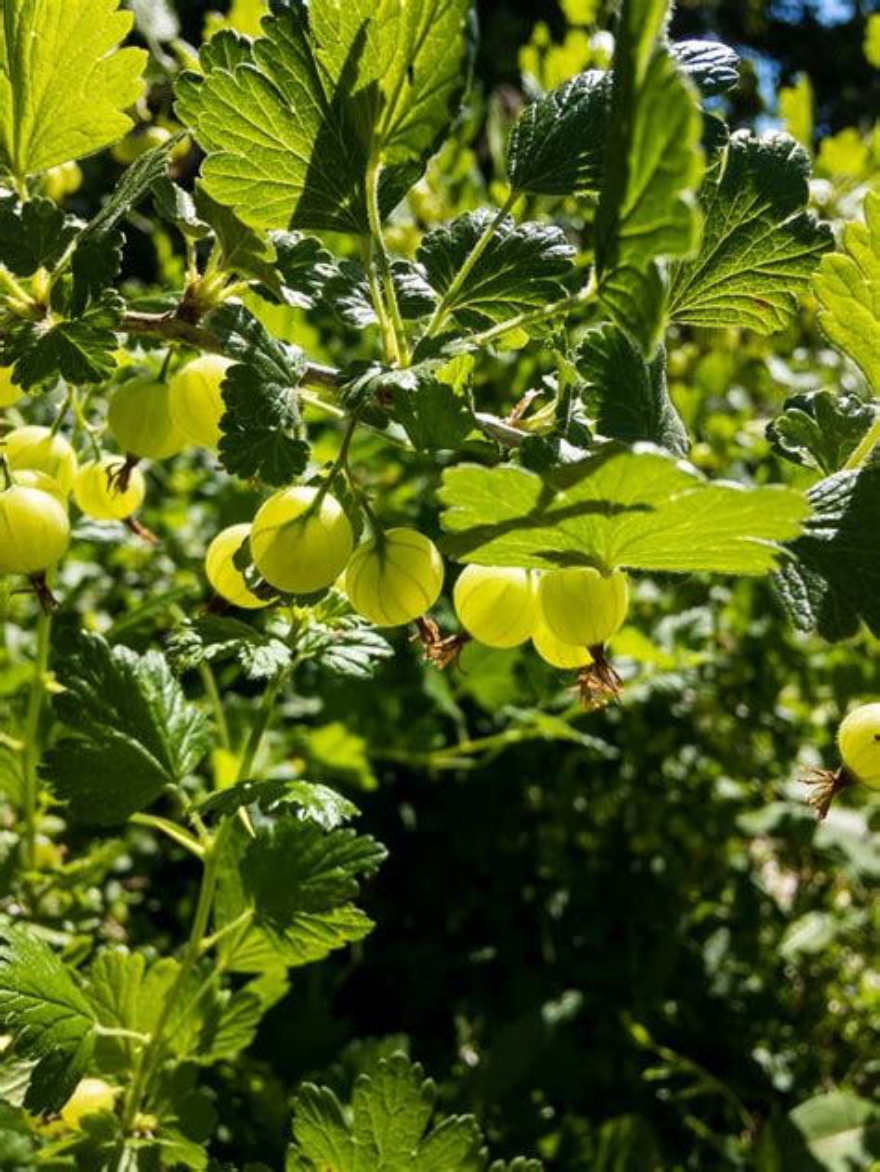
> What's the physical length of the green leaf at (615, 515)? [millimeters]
44 millimeters
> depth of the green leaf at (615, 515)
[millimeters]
230 millimeters
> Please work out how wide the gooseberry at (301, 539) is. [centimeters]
1.4 centimeters
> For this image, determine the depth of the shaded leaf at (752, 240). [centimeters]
27.6 centimeters
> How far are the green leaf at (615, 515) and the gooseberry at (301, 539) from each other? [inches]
1.8 inches
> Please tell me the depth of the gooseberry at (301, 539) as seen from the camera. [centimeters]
24.9 centimeters
